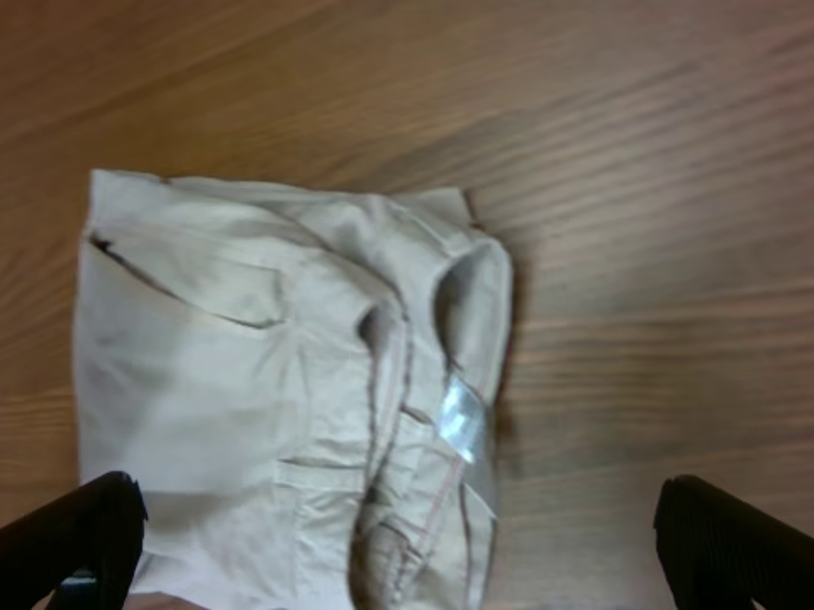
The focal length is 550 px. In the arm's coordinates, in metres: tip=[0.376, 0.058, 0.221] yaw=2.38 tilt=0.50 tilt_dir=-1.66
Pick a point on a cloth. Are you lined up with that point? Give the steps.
Cloth: at (401, 238)
Going straight down, the gripper lands at: (531, 347)
Offset right in the image ≈ -0.055 m
Offset up in the image ≈ 0.058 m
Image right, in the arm's axes = (cos(yaw), sin(yaw)) = (cos(2.38), sin(2.38)) = (-0.724, 0.690)
Image up, in the arm's axes = (-sin(yaw), cos(yaw)) = (-0.690, -0.724)
Move = offset right · image right + offset up · image up = -0.055 · (-0.724, 0.690) + 0.058 · (-0.690, -0.724) = (0.000, -0.080) m
Target = tip + move = (0.376, 0.058) + (0.000, -0.080) = (0.376, -0.022) m
Length of the move = √(0.000² + (-0.080)²) = 0.080 m
Lined up (within 0.02 m)? 0.080 ≥ 0.02, so no
